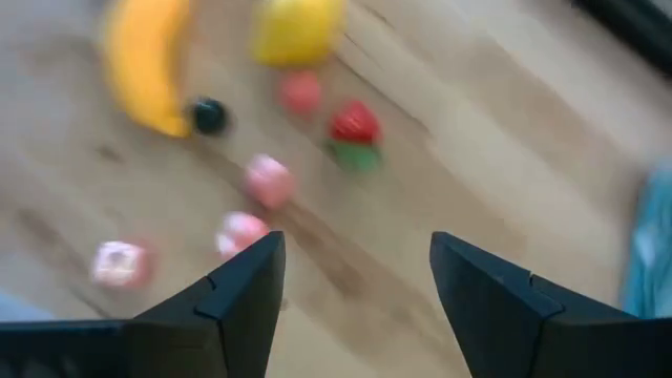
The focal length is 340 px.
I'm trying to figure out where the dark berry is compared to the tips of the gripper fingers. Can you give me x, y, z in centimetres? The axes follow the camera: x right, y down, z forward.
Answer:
(-8.7, -6.1, 9.7)
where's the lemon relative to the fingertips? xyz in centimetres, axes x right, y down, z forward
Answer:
(-3.1, -10.9, 8.4)
